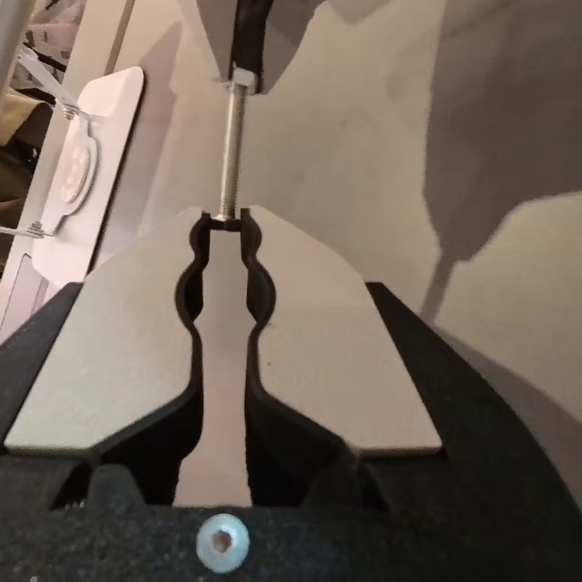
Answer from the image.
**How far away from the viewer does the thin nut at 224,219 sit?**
about 12.6 centimeters

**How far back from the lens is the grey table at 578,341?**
about 14.4 centimeters

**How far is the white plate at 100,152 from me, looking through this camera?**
about 38.9 centimeters

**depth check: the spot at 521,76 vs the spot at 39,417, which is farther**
the spot at 521,76

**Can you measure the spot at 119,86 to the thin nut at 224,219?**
about 35.2 centimeters

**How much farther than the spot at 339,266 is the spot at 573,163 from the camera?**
about 4.7 centimeters

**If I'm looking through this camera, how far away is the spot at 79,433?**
about 6.3 centimeters

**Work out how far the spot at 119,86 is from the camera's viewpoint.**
about 38.6 centimeters

